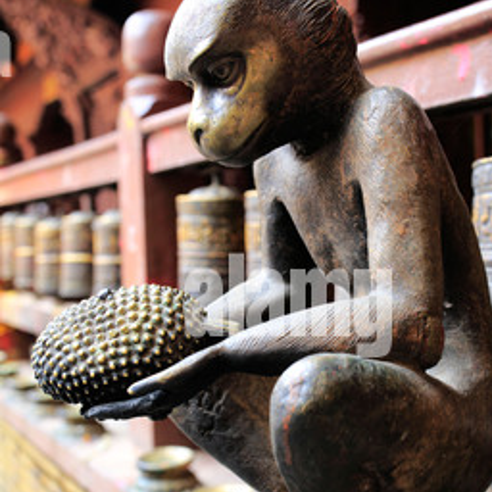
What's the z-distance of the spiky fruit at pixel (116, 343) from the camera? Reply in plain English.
The spiky fruit at pixel (116, 343) appears at a camera distance of 0.757m.
